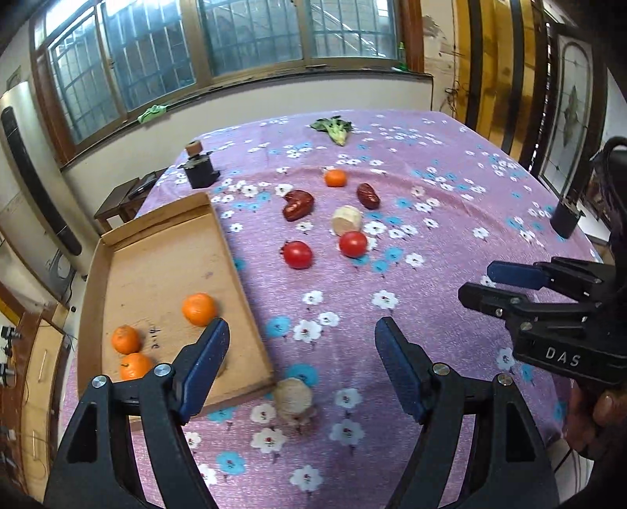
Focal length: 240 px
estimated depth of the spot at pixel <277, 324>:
23cm
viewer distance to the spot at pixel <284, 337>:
21cm
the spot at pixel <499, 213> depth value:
29cm
